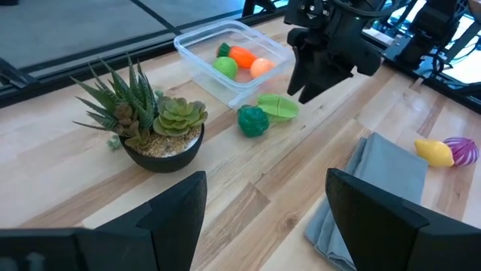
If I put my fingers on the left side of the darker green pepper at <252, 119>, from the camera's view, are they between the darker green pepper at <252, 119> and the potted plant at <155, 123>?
yes
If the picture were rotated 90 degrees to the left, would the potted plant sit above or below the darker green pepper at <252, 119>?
below
